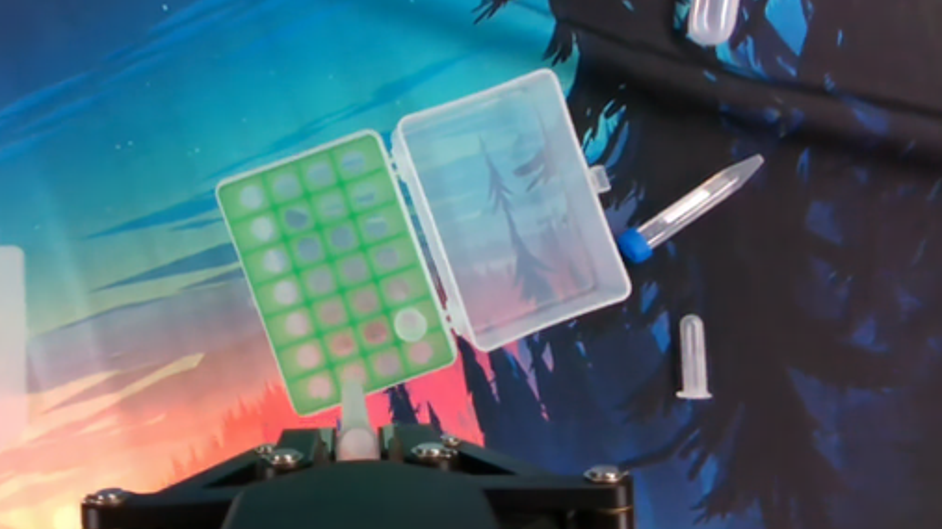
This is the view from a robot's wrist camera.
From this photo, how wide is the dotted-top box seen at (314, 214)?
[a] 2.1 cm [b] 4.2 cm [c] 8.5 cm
[c] 8.5 cm
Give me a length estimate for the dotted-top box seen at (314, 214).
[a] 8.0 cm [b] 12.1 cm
[b] 12.1 cm
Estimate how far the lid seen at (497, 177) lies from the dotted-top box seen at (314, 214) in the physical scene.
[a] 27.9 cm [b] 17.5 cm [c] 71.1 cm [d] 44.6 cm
[b] 17.5 cm
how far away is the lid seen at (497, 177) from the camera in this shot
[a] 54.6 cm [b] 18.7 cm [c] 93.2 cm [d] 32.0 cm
[a] 54.6 cm
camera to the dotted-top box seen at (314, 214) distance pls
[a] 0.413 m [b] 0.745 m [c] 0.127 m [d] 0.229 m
[a] 0.413 m
